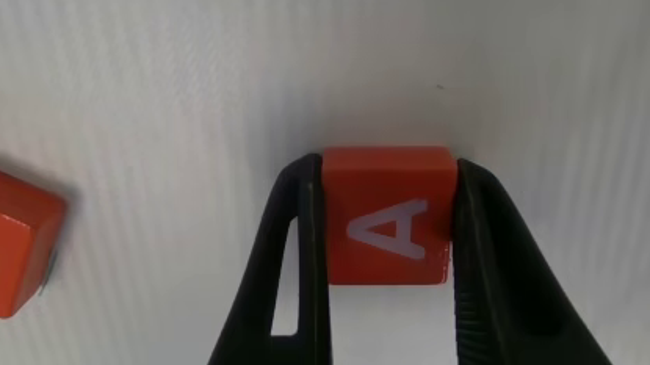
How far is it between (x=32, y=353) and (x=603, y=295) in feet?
0.54

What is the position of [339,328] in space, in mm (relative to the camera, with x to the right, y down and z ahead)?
(4, 41, 142)

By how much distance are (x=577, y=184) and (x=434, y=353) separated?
6.2cm

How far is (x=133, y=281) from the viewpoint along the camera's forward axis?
13.8 cm

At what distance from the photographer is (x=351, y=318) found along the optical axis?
14.1 cm

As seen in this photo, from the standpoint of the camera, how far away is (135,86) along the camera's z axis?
11.8cm

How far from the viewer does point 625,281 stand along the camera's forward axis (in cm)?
13.3

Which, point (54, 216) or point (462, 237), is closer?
point (462, 237)

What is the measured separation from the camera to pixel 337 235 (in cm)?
11.5

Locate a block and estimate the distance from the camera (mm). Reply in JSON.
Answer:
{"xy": [389, 213], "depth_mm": 112}

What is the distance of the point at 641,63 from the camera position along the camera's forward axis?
0.11 metres

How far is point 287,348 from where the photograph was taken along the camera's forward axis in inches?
3.04

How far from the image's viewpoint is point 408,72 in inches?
4.50

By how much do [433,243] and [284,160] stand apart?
0.04 metres

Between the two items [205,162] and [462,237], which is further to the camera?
[205,162]

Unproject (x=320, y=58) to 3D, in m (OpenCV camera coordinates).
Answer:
(-0.001, -0.028, 0.114)

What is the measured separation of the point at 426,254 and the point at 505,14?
0.06m

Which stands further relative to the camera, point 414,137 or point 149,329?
point 149,329
